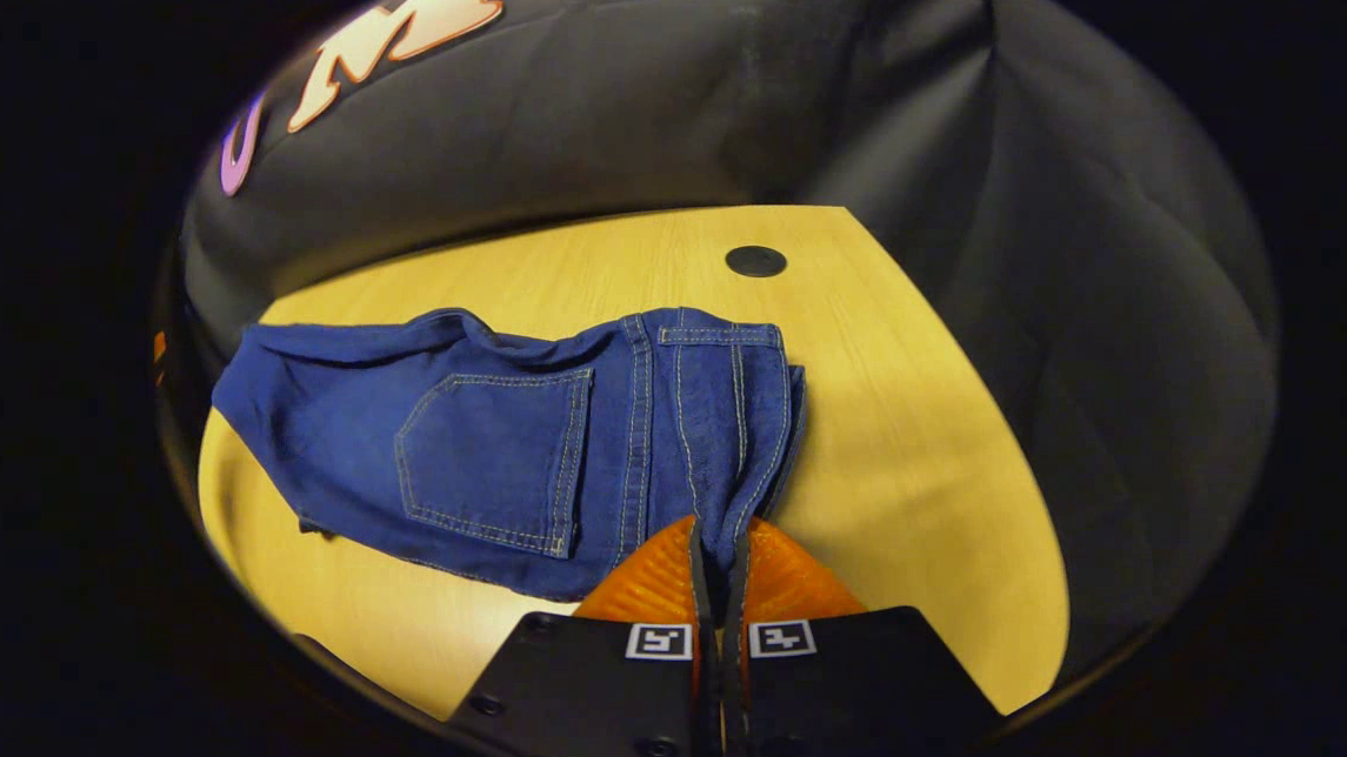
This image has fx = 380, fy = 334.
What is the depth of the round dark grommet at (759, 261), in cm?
35.5
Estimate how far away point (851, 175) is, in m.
0.376
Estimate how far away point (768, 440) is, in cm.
17.1
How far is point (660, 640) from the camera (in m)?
0.061
